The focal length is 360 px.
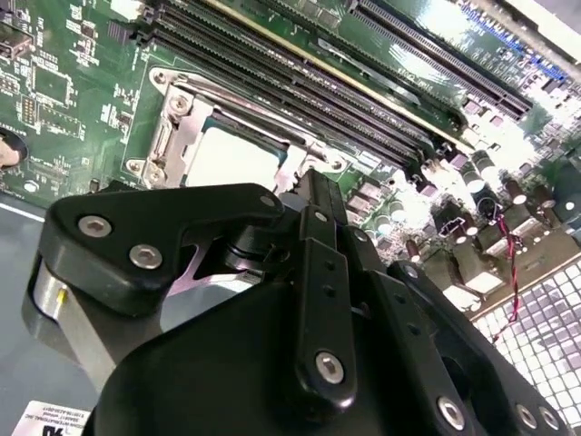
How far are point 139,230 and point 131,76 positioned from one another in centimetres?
11.4

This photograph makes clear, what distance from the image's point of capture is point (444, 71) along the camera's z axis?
144 mm

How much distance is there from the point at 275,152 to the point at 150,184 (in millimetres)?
75

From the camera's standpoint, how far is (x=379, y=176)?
19.3cm

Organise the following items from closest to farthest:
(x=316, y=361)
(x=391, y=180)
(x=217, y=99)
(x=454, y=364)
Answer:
1. (x=316, y=361)
2. (x=454, y=364)
3. (x=217, y=99)
4. (x=391, y=180)

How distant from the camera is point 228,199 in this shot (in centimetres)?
10.7

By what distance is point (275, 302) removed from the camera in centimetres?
8.4

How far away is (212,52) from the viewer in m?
0.154

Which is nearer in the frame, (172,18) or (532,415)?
(532,415)

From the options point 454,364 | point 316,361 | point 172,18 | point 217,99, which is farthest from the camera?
point 217,99

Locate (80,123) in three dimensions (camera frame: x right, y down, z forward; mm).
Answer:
(-107, -47, 182)

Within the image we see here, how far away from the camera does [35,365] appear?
6.81 inches

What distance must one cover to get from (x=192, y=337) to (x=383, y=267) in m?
0.072

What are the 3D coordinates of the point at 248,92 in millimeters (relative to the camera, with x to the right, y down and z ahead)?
(-19, -56, 164)

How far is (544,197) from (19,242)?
292 mm

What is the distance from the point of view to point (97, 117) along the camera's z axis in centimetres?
17.9

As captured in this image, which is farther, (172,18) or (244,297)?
(172,18)

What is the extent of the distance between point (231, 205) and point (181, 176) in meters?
0.098

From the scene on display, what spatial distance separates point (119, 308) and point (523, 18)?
0.349 ft

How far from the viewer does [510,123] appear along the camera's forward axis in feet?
0.553

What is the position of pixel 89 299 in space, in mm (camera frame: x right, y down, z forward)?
(-41, 17, 73)

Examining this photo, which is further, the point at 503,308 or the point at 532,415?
the point at 503,308

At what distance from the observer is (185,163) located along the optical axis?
186 millimetres
